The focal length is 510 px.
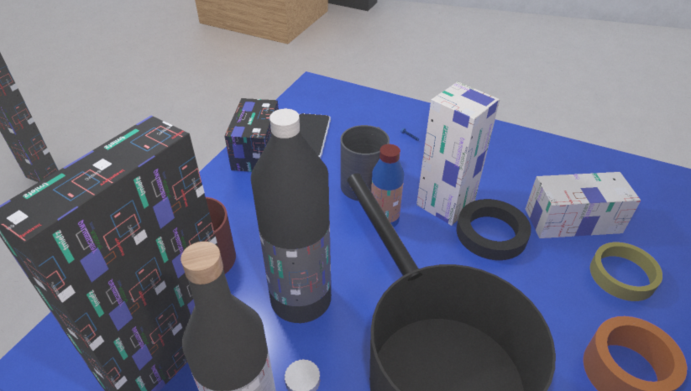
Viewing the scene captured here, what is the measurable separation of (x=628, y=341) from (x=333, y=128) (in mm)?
632

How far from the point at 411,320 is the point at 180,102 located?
2227mm

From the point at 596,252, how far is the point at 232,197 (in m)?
0.592

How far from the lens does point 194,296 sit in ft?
1.387

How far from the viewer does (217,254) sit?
405 millimetres

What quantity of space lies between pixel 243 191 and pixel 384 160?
281mm

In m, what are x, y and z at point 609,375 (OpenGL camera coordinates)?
(0.315, -0.215, -0.611)

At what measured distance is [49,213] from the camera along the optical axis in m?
0.422

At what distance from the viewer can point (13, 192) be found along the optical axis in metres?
2.121

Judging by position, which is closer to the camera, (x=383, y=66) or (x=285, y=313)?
(x=285, y=313)

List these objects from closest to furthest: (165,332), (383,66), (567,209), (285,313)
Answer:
(165,332) < (285,313) < (567,209) < (383,66)

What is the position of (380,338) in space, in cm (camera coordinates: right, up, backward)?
(4.5, -18.3, -65.6)

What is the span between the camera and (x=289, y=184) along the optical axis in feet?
1.785

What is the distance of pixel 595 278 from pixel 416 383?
1.072ft

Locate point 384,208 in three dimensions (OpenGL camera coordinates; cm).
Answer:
(6.2, -2.0, -80.6)

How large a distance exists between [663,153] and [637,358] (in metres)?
2.010

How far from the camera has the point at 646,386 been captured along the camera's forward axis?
1.945 ft

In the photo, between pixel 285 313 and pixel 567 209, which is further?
pixel 567 209

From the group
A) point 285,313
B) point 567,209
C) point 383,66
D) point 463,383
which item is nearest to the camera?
point 463,383

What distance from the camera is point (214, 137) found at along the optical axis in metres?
2.405

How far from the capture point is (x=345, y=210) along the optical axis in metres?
0.870

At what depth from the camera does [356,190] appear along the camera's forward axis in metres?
0.705
